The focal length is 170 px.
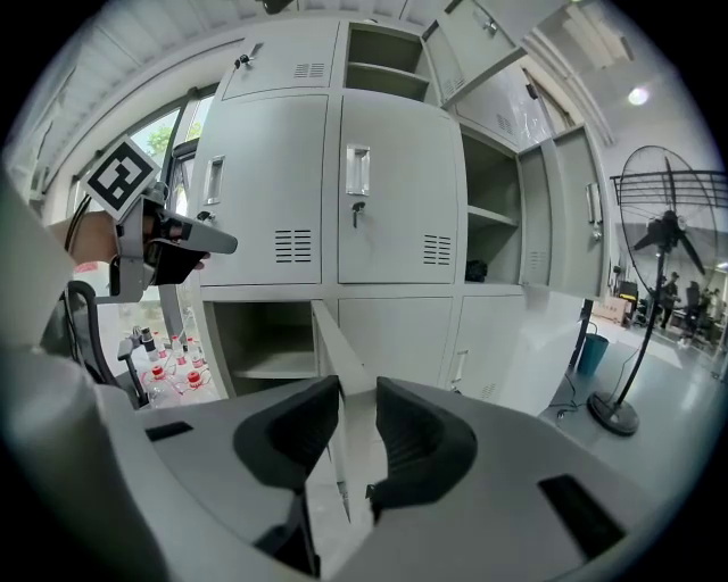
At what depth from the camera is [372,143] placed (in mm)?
276

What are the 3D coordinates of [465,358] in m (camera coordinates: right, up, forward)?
(0.289, -0.180, 0.415)

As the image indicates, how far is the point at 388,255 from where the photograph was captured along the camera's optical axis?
32.6 cm

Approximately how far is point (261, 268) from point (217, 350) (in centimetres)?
23.1

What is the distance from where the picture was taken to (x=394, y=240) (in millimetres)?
321

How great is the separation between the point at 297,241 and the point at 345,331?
0.198m

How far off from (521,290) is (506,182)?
1.198 ft

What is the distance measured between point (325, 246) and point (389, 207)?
0.143 m

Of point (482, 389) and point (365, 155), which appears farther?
point (482, 389)

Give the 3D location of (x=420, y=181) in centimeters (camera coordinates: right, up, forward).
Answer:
(12.1, 23.1, 30.5)

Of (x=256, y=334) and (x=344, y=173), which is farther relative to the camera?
(x=256, y=334)

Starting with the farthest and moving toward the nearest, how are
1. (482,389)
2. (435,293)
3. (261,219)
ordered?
(482,389)
(435,293)
(261,219)

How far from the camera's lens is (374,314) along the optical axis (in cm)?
34.5

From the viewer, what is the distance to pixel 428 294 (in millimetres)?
356

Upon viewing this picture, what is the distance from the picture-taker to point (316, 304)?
28.9 cm

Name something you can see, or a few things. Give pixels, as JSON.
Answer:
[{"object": "low locker door", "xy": [332, 347]}]

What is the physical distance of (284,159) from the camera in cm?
26.0

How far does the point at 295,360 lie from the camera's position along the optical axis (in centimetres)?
42.6
